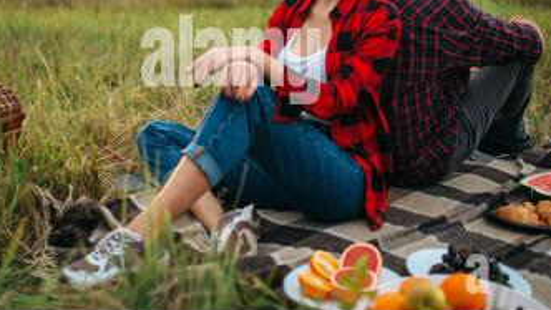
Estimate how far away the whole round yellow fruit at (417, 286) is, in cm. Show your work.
Edges: (398, 289), (430, 280)
Real size ≈ 10.3 cm
Size in the image = √((430 - 398)² + (289 - 280)²) = 33 px
Focal length ≈ 680 px
Depth = focal length · real size / size in the image = 680 · 10.3 / 33 = 212.2 cm
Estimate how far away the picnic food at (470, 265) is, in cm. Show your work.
Edges: (430, 267), (509, 279)
Real size ≈ 29.3 cm
Size in the image = √((509 - 430)² + (279 - 267)²) = 80 px
Depth = focal length · real size / size in the image = 680 · 29.3 / 80 = 249.1 cm
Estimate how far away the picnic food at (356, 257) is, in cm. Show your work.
Edges: (340, 259), (382, 259)
Real size ≈ 15.0 cm
Size in the image = 382 - 340 = 42 px
Depth = focal length · real size / size in the image = 680 · 15.0 / 42 = 242.9 cm
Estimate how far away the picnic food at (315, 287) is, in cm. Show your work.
Edges: (298, 277), (331, 296)
Real size ≈ 12.3 cm
Size in the image = √((331 - 298)² + (296 - 277)²) = 38 px
Depth = focal length · real size / size in the image = 680 · 12.3 / 38 = 220.1 cm
